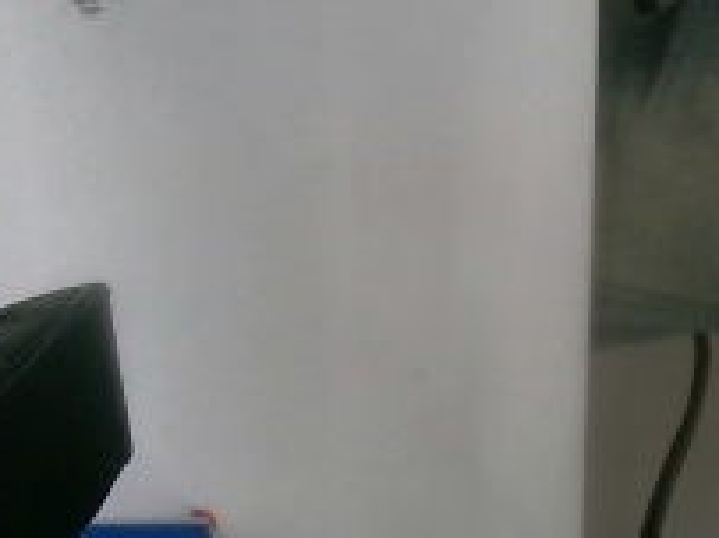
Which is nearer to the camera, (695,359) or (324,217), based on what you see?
(324,217)

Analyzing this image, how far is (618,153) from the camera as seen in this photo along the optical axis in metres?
0.36

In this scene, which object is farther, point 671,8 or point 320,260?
point 671,8

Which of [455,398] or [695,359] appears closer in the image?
[455,398]

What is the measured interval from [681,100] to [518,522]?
206 mm

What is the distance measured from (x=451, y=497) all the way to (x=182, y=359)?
0.11 m

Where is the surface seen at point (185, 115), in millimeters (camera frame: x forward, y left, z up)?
(259, 56, 50)

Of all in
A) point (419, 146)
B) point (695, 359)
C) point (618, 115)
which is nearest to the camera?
point (419, 146)

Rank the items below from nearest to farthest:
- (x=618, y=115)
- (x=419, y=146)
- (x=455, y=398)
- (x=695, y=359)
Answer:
(x=419, y=146)
(x=455, y=398)
(x=618, y=115)
(x=695, y=359)

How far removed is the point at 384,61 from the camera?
248 millimetres

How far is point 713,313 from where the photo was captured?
0.37 metres

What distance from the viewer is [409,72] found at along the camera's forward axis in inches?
9.76

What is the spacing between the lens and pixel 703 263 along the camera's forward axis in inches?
13.98

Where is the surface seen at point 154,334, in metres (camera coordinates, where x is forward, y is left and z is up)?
(0.279, 0.072, -0.023)

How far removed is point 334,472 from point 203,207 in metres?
0.11

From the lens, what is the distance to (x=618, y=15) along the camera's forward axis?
38.1 centimetres

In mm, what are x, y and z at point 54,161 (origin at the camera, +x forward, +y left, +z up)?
(267, 101, 36)

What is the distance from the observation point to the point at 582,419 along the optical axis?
0.27 meters

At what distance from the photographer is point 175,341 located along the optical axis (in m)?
0.28

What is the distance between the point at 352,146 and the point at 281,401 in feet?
0.31

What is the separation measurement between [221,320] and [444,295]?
79 mm

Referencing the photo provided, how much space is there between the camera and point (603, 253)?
365 mm

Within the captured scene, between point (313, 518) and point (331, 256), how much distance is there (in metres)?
0.10
